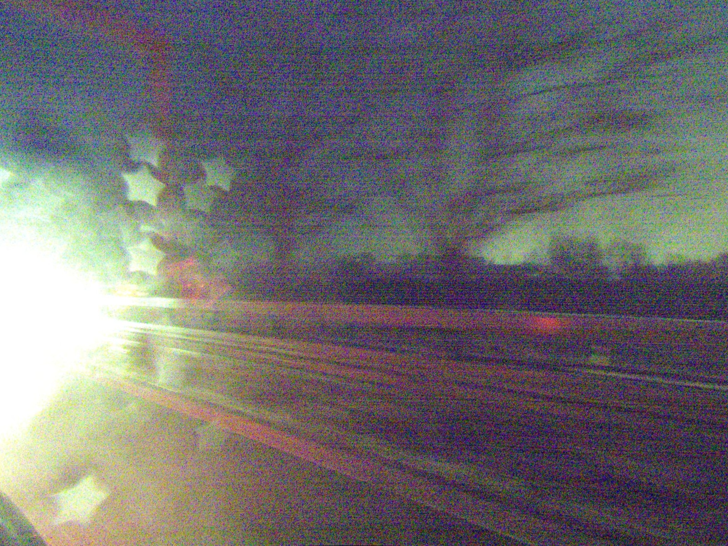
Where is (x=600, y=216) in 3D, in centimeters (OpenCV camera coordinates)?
(624, -145, 1212)

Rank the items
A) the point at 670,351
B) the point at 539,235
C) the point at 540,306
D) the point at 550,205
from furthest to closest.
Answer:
the point at 539,235
the point at 550,205
the point at 540,306
the point at 670,351

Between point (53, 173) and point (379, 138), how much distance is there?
78.9ft

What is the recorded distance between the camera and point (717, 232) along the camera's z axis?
10.3 m

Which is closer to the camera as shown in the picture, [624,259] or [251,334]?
[624,259]

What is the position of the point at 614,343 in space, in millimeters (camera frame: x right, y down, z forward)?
(1788, 493, 3293)

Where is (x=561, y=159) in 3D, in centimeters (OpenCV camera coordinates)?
(317, -177, 738)

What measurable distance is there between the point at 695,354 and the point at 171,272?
31.2ft

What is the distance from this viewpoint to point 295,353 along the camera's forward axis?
2363 centimetres

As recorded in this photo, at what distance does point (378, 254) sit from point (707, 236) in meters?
7.96

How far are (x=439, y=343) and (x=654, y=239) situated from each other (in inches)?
240

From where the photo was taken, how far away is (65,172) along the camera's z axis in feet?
64.7

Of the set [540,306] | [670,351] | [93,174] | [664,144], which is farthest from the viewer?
[93,174]

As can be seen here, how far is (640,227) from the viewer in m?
11.9

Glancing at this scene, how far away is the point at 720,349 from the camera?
2947 millimetres

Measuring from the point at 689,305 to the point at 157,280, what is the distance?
9551 millimetres

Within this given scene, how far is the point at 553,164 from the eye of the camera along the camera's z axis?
9.16 m

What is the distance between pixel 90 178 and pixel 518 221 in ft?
73.6

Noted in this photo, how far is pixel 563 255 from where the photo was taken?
13296mm

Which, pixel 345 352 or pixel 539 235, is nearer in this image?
pixel 539 235

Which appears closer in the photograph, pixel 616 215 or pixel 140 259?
pixel 140 259

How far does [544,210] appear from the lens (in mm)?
9819

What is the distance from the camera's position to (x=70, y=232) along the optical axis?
21208mm
